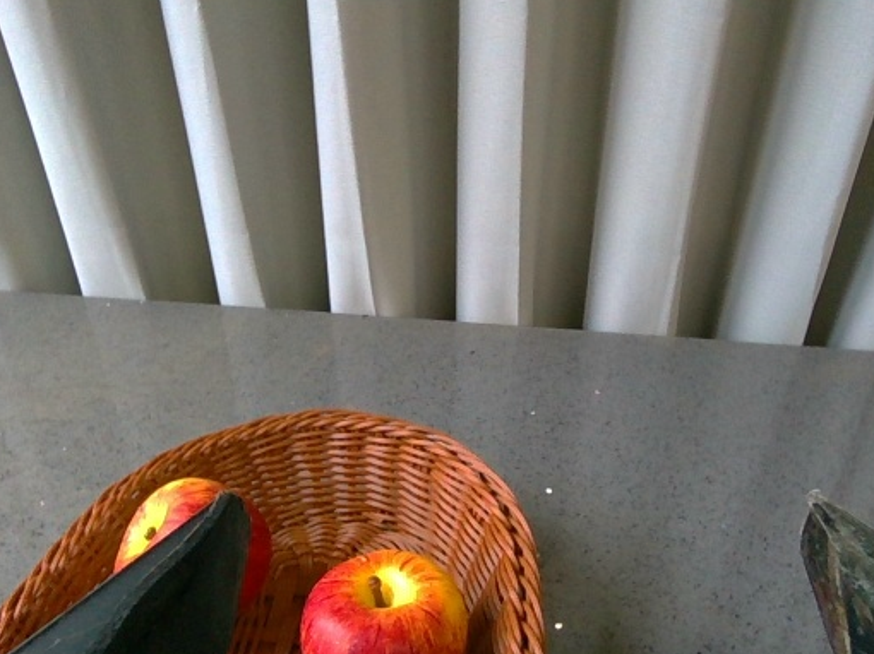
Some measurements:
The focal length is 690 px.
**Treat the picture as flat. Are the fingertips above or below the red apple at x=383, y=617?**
above

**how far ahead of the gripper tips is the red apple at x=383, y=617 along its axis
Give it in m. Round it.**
0.11

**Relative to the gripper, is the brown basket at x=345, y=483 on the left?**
yep

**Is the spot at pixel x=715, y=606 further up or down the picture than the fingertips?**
down

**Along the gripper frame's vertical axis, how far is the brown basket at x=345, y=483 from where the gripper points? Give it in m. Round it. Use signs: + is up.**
-0.21

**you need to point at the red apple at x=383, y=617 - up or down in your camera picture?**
down

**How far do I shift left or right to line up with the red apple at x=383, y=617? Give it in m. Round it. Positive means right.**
-0.04

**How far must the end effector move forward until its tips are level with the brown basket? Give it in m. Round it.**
0.26

